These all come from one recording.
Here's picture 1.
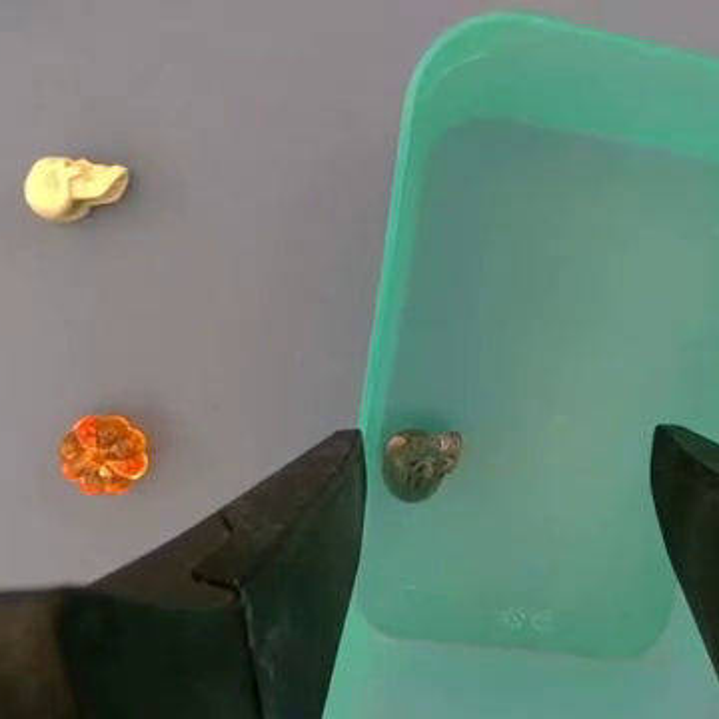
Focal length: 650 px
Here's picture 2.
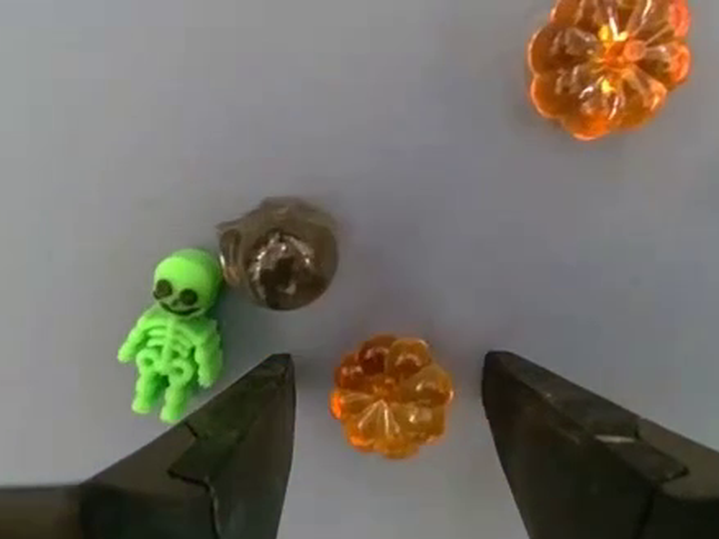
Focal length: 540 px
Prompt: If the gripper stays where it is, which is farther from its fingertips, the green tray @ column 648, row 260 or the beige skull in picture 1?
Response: the beige skull

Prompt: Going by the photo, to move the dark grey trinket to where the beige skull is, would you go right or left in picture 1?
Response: left

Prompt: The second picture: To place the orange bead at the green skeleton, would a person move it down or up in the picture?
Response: down

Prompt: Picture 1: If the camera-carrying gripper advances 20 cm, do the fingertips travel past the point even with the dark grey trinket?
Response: yes

